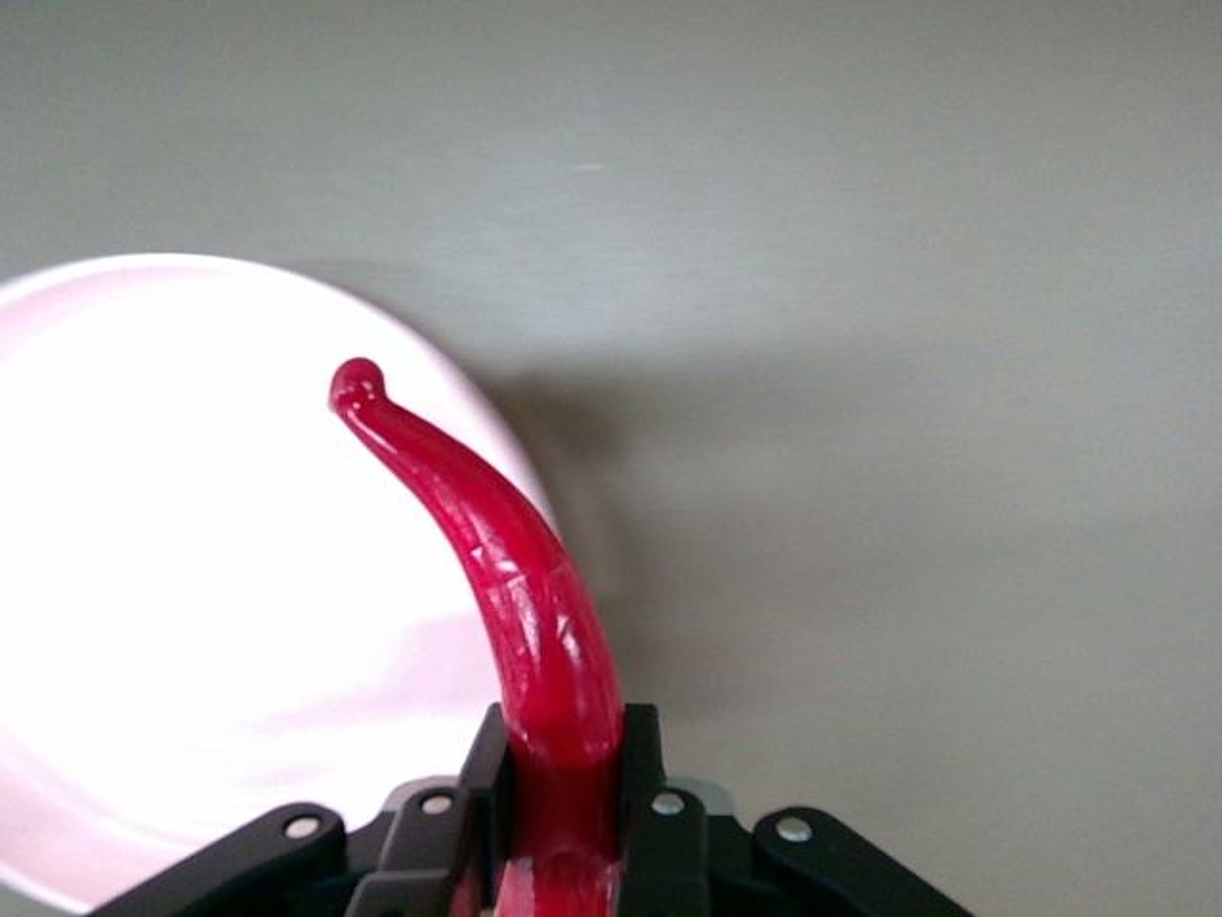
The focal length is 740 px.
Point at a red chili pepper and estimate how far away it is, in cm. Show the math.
Position in the image: (518, 595)
Endpoints: (428, 421), (610, 879)
Span in the image = √((610 - 428)² + (879 - 421)²) = 493 px
Actual span ≈ 9.0 cm
Depth = focal length × actual span / span in the image = 740 × 9.0 / 493 = 13.5 cm
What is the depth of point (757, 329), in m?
0.227
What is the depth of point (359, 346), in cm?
20.9
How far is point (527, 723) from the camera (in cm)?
13.1
